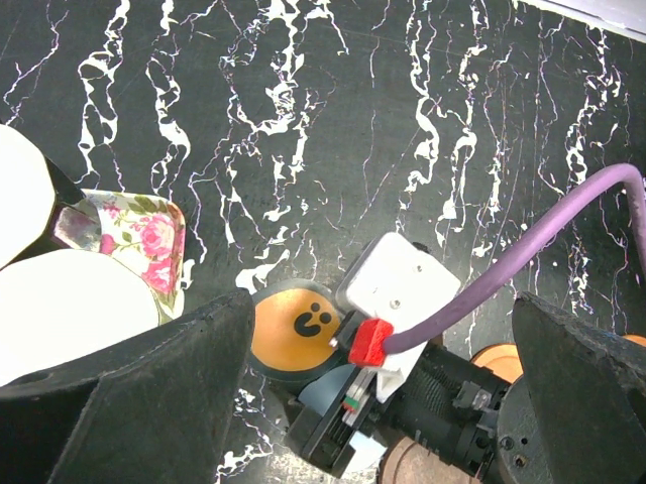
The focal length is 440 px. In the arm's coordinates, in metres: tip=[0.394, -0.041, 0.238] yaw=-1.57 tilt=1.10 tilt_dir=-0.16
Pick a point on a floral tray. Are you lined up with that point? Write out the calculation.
Floral tray: pixel (142, 221)
Where the gripper would land if it went straight down: (357, 304)
Error right in the picture ≈ -0.129 m
Error up in the picture ≈ 0.072 m
Picture right, in the arm's axes = (cos(yaw), sin(yaw)) = (cos(-1.57), sin(-1.57)) = (0.001, -1.000)
Picture up, in the arm's axes = (-sin(yaw), cos(yaw)) = (1.000, 0.001)
Move = error right · picture right + error up · picture up = -0.129 · (0.001, -1.000) + 0.072 · (1.000, 0.001) = (0.072, 0.129) m
New position = tip + move = (0.394, -0.041) + (0.072, 0.129) = (0.466, 0.088) m
Distance to move = √(0.072² + 0.129²) = 0.148 m
Lined up (within 0.02 m)? 0.148 ≥ 0.02, so no
